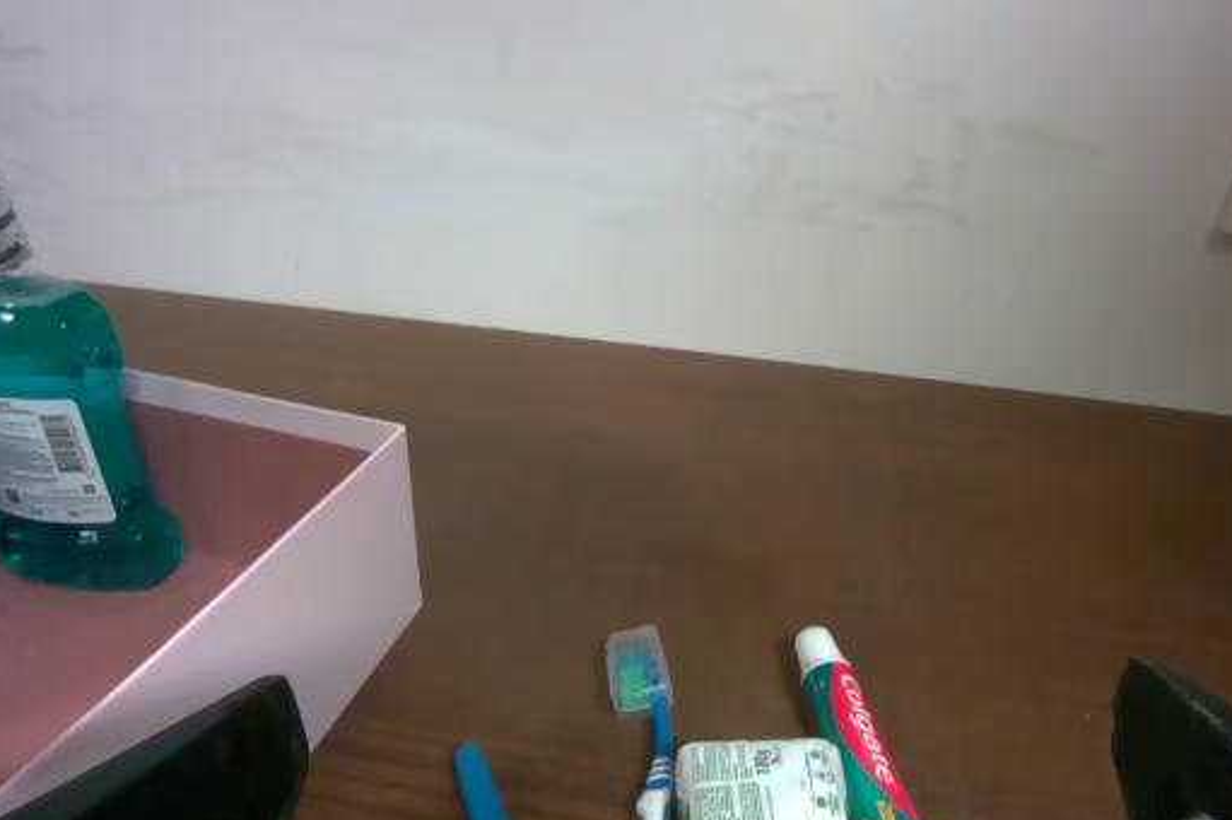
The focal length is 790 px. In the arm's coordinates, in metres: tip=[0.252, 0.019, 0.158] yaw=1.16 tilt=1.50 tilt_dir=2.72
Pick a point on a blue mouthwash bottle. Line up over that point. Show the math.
Blue mouthwash bottle: pixel (18, 348)
Where the gripper would land: below the picture
Offset right in the picture: about -0.232 m
Offset up in the picture: about 0.189 m
Picture right, in the arm's axes = (cos(yaw), sin(yaw)) = (cos(1.16), sin(1.16)) = (0.399, 0.917)
Picture up, in the arm's axes = (-sin(yaw), cos(yaw)) = (-0.917, 0.399)
Move = offset right * picture right + offset up * picture up = -0.232 * (0.399, 0.917) + 0.189 * (-0.917, 0.399) = (-0.266, -0.137) m
New position = tip + move = (0.252, 0.019) + (-0.266, -0.137) = (-0.014, -0.118) m
Distance to move = sqrt((-0.266)^2 + (-0.137)^2) = 0.299 m
Already lined up (within 0.02 m)? 0.299 >= 0.02, so no
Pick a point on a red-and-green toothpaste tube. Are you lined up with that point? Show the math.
Red-and-green toothpaste tube: pixel (881, 797)
Where the gripper would land: below the picture
Offset right in the picture: about 0.083 m
Offset up in the picture: about 0.104 m
Picture right, in the arm's axes = (cos(yaw), sin(yaw)) = (cos(1.16), sin(1.16)) = (0.399, 0.917)
Picture up, in the arm's axes = (-sin(yaw), cos(yaw)) = (-0.917, 0.399)
Move = offset right * picture right + offset up * picture up = 0.083 * (0.399, 0.917) + 0.104 * (-0.917, 0.399) = (-0.062, 0.118) m
New position = tip + move = (0.252, 0.019) + (-0.062, 0.118) = (0.190, 0.137) m
Distance to move = sqrt((-0.062)^2 + 0.118^2) = 0.133 m
Lined up (within 0.02 m)? 0.133 >= 0.02, so no
